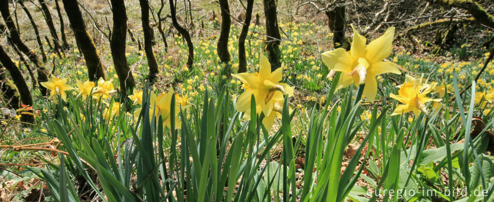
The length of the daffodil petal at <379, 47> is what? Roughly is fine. 3 cm
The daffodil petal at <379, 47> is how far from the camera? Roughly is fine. 22 cm
